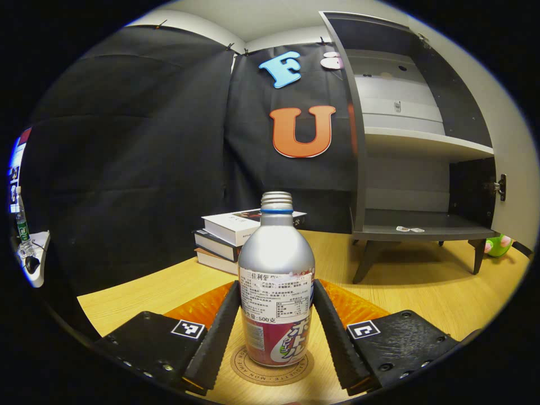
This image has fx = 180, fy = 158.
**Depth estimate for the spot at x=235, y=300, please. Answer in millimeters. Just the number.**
114

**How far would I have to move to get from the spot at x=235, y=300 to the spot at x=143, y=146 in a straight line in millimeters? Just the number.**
816

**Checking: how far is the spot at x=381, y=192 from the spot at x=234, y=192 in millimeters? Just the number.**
648

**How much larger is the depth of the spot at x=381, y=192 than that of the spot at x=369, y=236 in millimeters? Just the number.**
191

